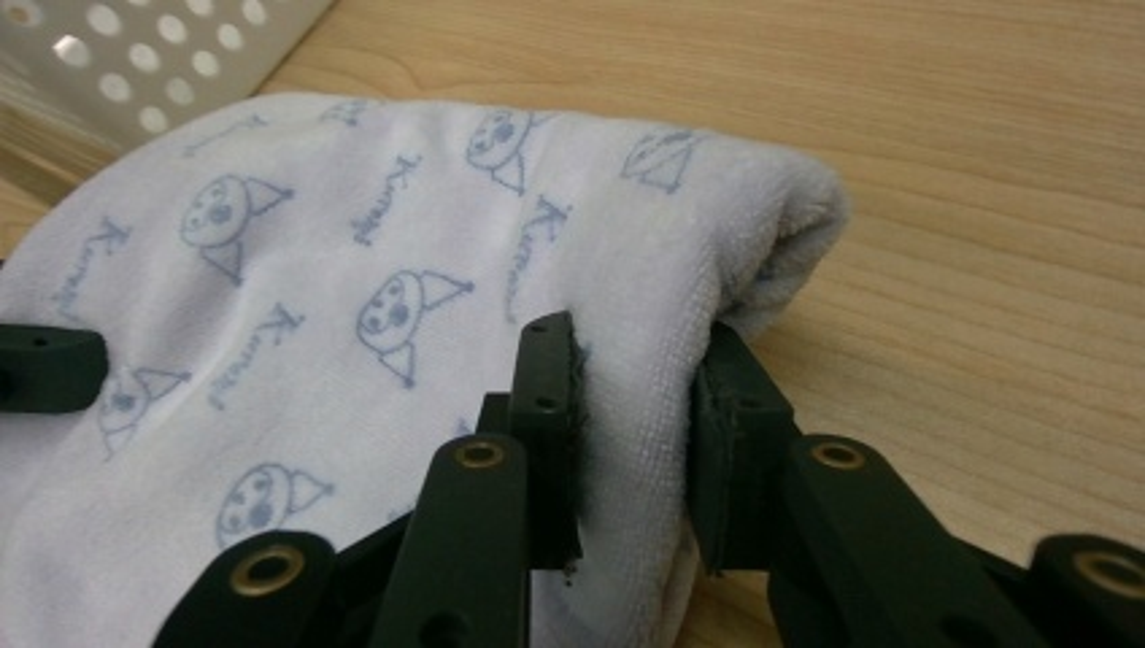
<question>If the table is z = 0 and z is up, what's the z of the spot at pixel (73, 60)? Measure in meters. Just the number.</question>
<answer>0.047</answer>
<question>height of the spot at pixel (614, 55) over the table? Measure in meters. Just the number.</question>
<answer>0.000</answer>
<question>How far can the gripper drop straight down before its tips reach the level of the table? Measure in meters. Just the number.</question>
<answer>0.024</answer>
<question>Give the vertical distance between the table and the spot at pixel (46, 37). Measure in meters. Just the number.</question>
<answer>0.056</answer>
